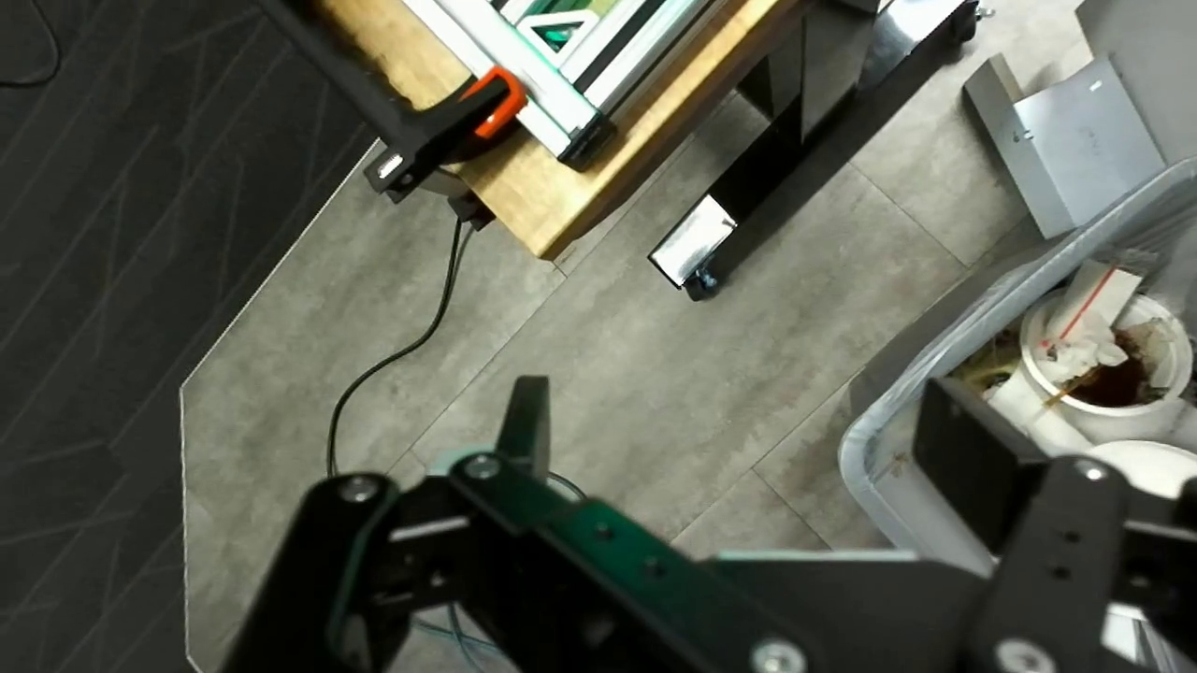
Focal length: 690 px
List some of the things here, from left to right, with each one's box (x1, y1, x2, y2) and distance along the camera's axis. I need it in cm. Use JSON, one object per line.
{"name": "black and orange clamp", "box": [258, 0, 526, 202], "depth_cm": 40.4}
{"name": "aluminum frame", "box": [403, 0, 723, 158], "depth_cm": 39.1}
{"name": "gray trash bin", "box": [839, 158, 1197, 575], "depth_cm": 62.5}
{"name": "white paper cup", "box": [1020, 290, 1193, 444], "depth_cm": 70.2}
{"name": "crumpled white napkin", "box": [1033, 313, 1129, 385], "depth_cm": 73.3}

